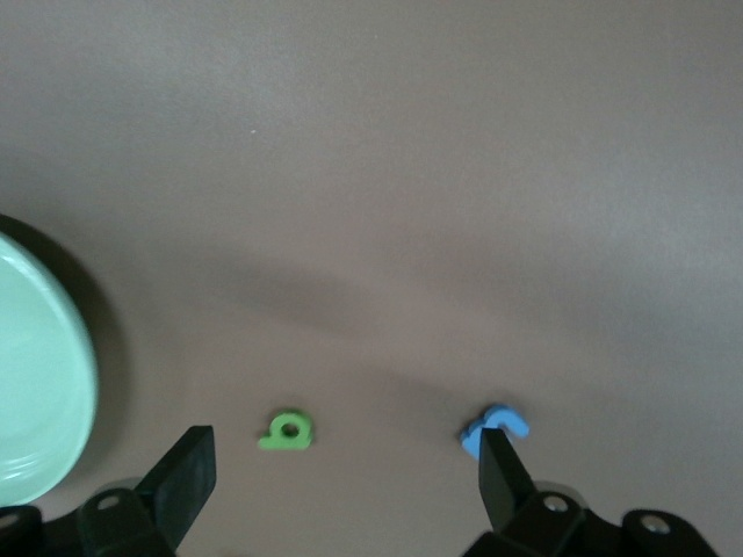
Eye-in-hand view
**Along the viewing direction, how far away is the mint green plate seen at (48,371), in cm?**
28.1

